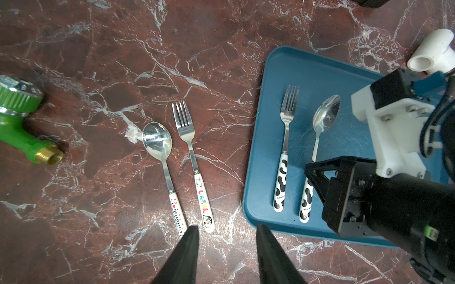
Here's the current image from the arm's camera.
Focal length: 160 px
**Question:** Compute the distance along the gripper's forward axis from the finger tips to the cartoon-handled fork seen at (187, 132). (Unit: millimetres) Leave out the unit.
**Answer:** 153

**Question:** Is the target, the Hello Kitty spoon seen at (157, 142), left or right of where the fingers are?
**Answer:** left

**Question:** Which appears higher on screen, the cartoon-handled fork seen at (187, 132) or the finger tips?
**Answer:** The cartoon-handled fork seen at (187, 132).

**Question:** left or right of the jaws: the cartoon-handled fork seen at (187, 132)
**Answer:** left

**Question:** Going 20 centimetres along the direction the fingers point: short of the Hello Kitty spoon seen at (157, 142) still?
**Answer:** No.

